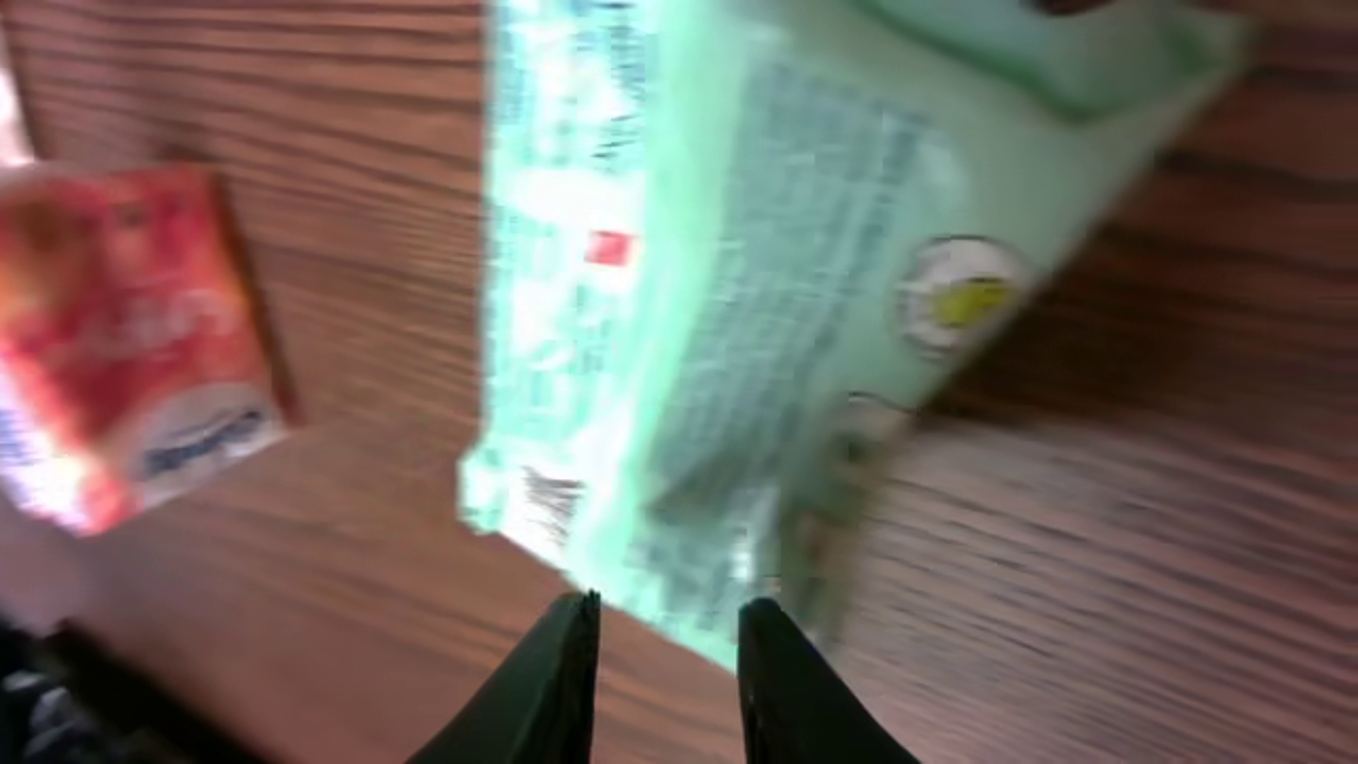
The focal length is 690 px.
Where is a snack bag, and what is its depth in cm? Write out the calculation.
Pixel: (138, 385)
Opposite edges: (126, 173), (148, 505)
Size in pixels = sqrt((148 - 126)^2 + (505 - 173)^2) = 333 px
Physical size ≈ 7.5 cm
Distance from the camera = focal length * physical size / size in pixels = 690 * 7.5 / 333 = 15.5 cm
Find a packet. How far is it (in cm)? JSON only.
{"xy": [809, 177], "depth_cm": 9.2}
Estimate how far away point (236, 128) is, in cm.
14.8
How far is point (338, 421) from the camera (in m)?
0.179
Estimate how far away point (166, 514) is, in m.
0.267
